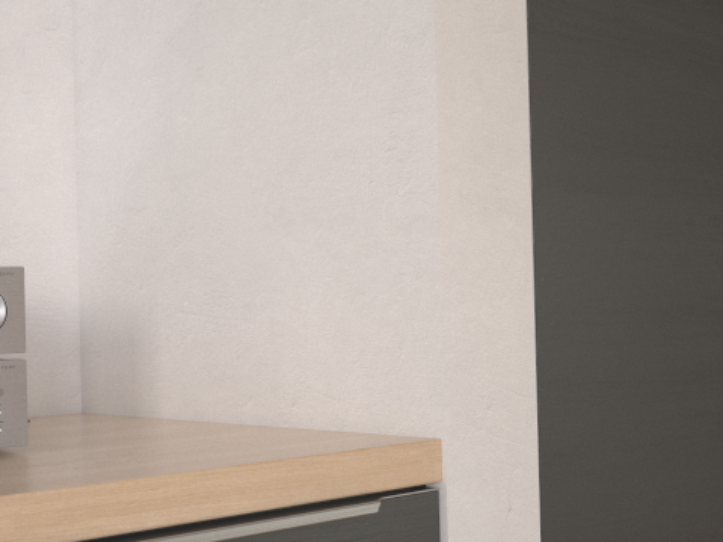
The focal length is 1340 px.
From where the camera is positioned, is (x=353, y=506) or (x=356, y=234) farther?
(x=356, y=234)

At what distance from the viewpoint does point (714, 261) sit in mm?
1700

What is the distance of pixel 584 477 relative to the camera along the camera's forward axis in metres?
1.48

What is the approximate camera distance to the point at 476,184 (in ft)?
4.43

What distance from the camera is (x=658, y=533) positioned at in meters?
1.58

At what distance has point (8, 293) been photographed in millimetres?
1218

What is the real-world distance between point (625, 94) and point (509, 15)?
227mm

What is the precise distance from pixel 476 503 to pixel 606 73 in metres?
0.52

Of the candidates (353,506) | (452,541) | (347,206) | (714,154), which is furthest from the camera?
(714,154)

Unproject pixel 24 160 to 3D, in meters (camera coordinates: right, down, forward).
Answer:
(-0.42, -0.14, 1.66)

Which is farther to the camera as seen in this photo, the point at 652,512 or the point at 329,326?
the point at 652,512

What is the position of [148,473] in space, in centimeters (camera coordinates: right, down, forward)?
(-17, 16, 106)

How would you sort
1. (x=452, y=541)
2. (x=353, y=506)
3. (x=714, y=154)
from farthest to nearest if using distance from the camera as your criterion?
(x=714, y=154) → (x=452, y=541) → (x=353, y=506)

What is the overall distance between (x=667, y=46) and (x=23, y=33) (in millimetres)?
787

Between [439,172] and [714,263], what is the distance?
536 mm

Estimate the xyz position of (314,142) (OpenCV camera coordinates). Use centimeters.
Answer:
(-5, -14, 142)

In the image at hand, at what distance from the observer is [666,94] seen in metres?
1.63

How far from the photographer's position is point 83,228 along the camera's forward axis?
1703 millimetres

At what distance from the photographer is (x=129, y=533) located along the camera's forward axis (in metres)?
1.05

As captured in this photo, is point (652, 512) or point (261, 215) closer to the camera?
point (261, 215)

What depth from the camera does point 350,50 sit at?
139 cm

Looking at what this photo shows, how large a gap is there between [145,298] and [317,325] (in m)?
0.29

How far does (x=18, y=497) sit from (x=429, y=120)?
0.57 m
